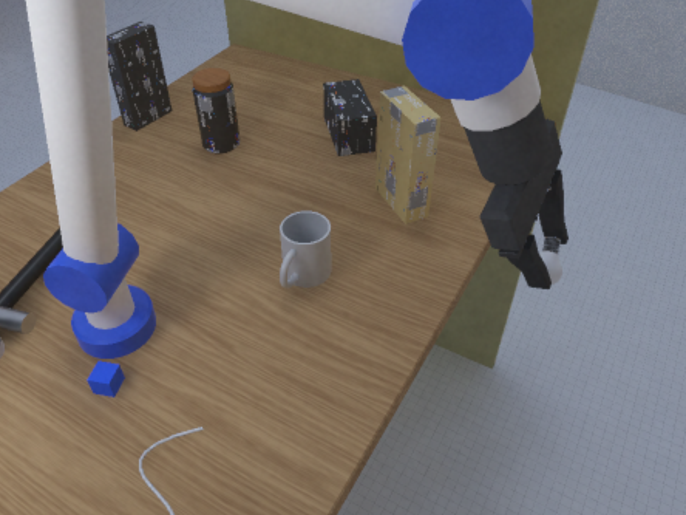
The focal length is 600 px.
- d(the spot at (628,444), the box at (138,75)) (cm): 135.5
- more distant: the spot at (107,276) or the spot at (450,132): spot at (450,132)
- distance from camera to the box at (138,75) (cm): 103.7
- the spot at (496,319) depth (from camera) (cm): 149.4
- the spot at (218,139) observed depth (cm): 100.8
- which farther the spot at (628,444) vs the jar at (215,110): spot at (628,444)
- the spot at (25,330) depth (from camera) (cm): 73.5
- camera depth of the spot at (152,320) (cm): 73.5
